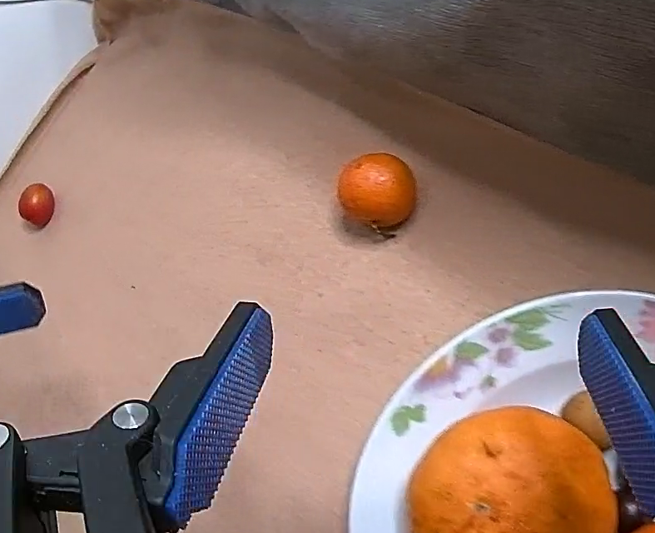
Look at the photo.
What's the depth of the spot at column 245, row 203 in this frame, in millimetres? It's roughly 291 mm from the lens.
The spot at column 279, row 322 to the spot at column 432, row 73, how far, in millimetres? Around 141 mm, point to point.
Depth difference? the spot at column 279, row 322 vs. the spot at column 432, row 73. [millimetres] The spot at column 279, row 322 sits 61 mm further back.
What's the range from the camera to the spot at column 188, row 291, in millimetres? Close to 290 mm.
